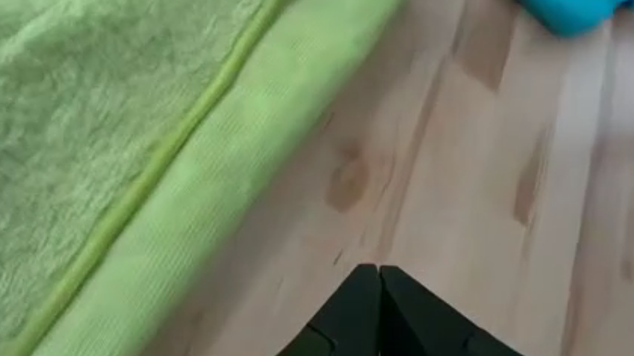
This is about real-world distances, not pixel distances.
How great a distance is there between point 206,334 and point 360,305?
0.109 m

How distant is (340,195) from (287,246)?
35 millimetres

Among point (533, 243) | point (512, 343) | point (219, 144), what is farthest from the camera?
point (533, 243)

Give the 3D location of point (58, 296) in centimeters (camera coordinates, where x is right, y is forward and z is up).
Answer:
(-8.1, 15.4, -3.7)

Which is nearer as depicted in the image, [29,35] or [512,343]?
[29,35]

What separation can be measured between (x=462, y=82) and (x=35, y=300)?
22.9 cm

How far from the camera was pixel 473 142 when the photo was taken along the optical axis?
0.268 metres

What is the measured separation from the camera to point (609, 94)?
356 millimetres

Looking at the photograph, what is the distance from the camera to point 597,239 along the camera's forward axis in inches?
12.00

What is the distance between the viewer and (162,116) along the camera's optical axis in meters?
0.186

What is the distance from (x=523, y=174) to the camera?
11.12 inches

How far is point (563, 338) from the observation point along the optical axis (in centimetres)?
26.6

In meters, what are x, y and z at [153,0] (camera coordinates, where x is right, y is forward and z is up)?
(-0.063, 0.196, 0.068)

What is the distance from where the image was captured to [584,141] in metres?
0.325

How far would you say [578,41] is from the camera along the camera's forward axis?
35.2 centimetres

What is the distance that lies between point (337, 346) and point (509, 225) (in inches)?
8.85

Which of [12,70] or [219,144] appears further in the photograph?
[219,144]

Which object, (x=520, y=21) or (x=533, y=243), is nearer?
(x=533, y=243)

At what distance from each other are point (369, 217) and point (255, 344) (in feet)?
0.247

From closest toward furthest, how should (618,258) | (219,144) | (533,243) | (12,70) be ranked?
(12,70)
(219,144)
(533,243)
(618,258)

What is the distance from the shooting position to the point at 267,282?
0.621 feet

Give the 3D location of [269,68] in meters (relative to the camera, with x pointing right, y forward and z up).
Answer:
(-0.020, 0.214, 0.047)

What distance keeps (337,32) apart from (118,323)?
16.0 centimetres
